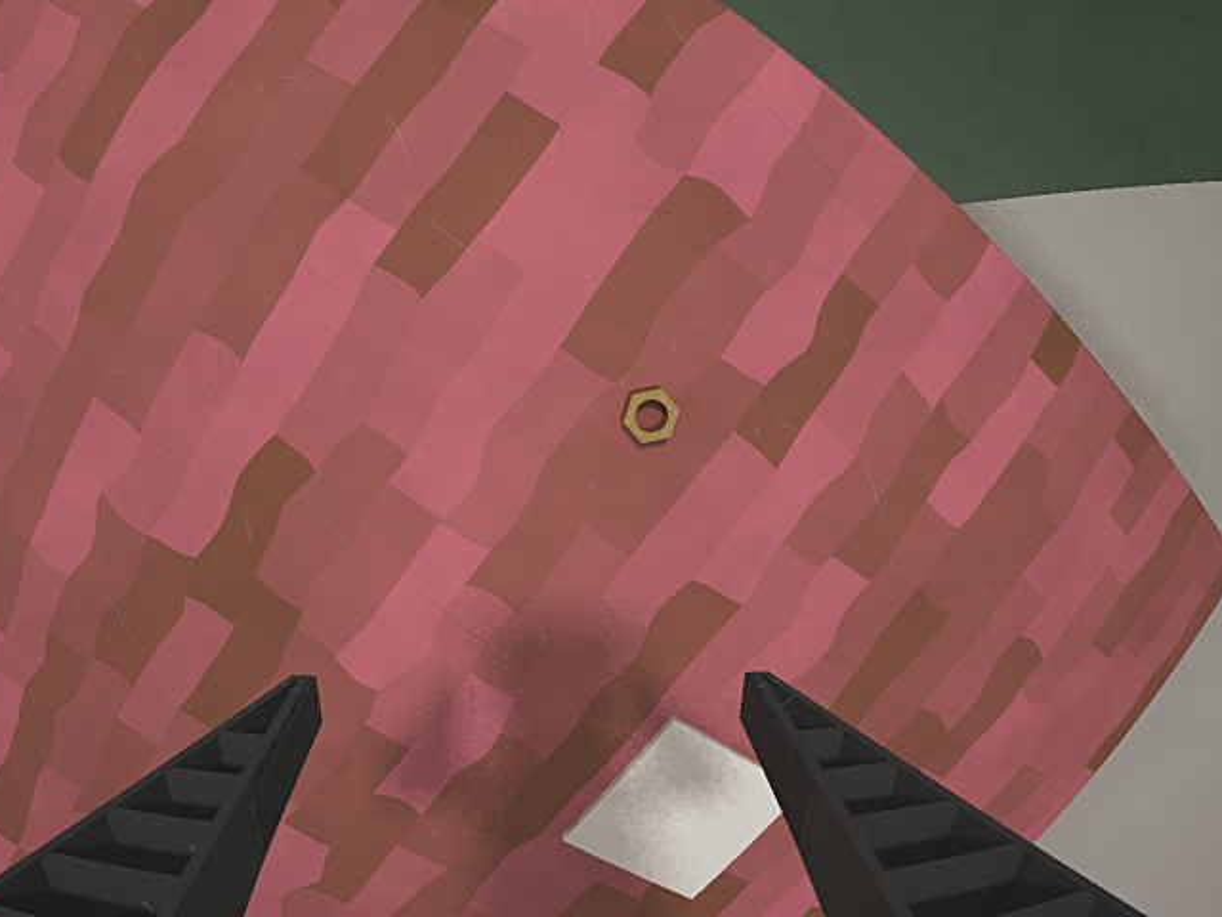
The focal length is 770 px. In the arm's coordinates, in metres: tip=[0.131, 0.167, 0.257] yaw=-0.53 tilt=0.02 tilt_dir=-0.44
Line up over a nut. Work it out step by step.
Nut: pixel (667, 413)
Spot straight below the gripper: (517, 445)
Gap right in the picture ≈ 0.058 m
Gap up in the picture ≈ 0.013 m
Picture right, in the arm's axes = (cos(yaw), sin(yaw)) = (cos(-0.53), sin(-0.53)) = (0.863, -0.506)
Picture up, in the arm's axes = (-sin(yaw), cos(yaw)) = (0.506, 0.863)
Move = gap right × picture right + gap up × picture up = 0.058 × (0.863, -0.506) + 0.013 × (0.506, 0.863) = (0.057, -0.018) m
New position = tip + move = (0.131, 0.167) + (0.057, -0.018) = (0.188, 0.149) m
Length of the move = √(0.057² + (-0.018)²) = 0.060 m
Lined up before moving (within 0.02 m)? 0.060 ≥ 0.02, so no
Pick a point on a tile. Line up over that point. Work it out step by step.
Tile: pixel (678, 810)
Spot straight below the gripper: (517, 445)
Gap right in the picture ≈ 0.075 m
Gap up in the picture ≈ -0.180 m
Picture right, in the arm's axes = (cos(yaw), sin(yaw)) = (cos(-0.53), sin(-0.53)) = (0.863, -0.506)
Picture up, in the arm's axes = (-sin(yaw), cos(yaw)) = (0.506, 0.863)
Move = gap right × picture right + gap up × picture up = 0.075 × (0.863, -0.506) + (-0.180) × (0.506, 0.863) = (-0.026, -0.193) m
New position = tip + move = (0.131, 0.167) + (-0.026, -0.193) = (0.105, -0.026) m
Length of the move = √((-0.026)² + (-0.193)²) = 0.195 m
Lined up before moving (within 0.02 m)? 0.195 ≥ 0.02, so no
